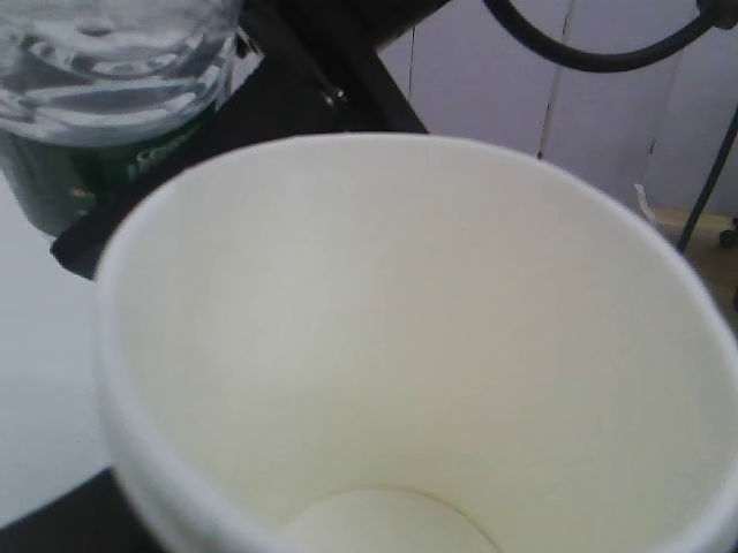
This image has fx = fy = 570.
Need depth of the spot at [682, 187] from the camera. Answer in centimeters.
Around 203 cm.
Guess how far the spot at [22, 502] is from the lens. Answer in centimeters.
I'd estimate 24 cm.
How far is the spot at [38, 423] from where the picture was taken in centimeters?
28 cm or so.
